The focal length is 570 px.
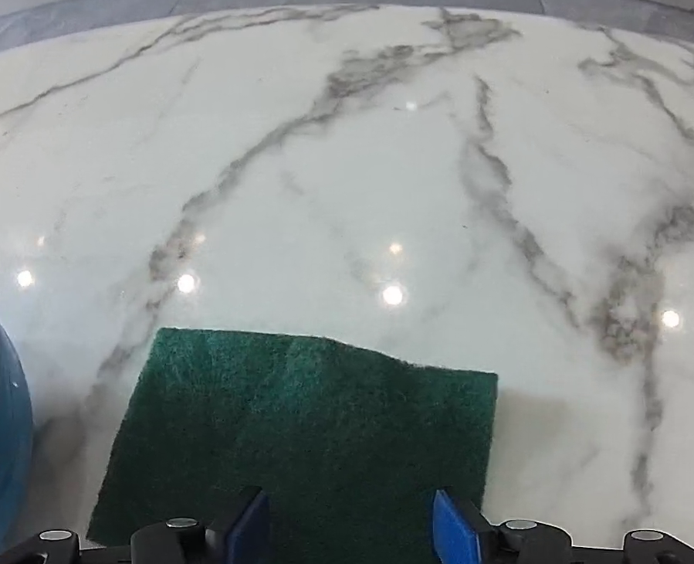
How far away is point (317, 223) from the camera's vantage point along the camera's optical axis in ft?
0.844

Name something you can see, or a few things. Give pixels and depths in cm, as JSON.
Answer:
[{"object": "marble table", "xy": [433, 166], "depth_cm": 27.3}]

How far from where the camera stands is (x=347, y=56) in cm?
32.8

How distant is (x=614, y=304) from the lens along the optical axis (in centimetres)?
22.6

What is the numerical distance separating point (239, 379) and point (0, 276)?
15.4cm

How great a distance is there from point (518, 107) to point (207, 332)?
0.202m

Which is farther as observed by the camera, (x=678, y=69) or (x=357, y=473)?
(x=678, y=69)

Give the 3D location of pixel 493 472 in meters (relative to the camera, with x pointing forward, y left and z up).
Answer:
(0.191, -0.052, -0.066)

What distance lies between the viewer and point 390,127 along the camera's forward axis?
28.9cm

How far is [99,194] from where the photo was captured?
0.281 meters

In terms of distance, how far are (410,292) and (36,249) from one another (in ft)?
0.612

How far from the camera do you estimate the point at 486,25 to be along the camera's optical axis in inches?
13.56

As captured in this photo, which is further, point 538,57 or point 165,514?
point 538,57

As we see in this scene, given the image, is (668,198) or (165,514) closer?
(165,514)

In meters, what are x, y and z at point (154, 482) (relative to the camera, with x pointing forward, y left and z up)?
(0.190, 0.070, -0.070)

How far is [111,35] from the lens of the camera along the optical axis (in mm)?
374

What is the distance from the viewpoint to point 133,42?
363 millimetres

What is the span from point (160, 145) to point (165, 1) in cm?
113.7
